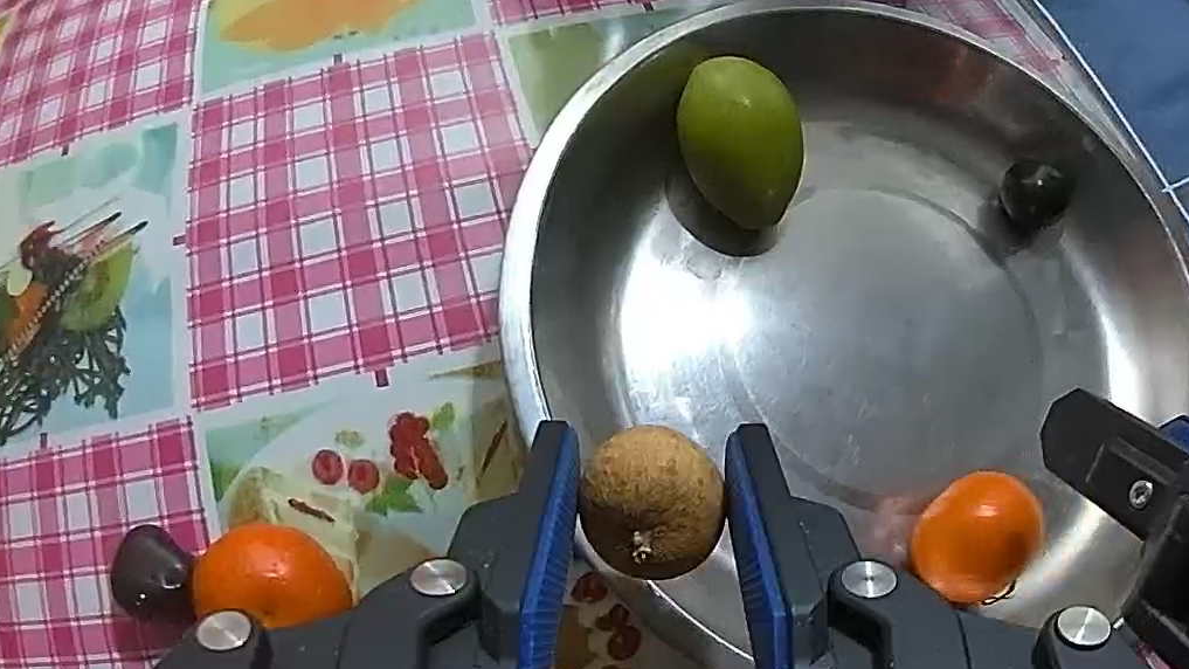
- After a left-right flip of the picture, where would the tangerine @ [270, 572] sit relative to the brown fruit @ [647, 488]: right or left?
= right
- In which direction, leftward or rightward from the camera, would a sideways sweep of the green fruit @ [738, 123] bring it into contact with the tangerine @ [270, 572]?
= leftward
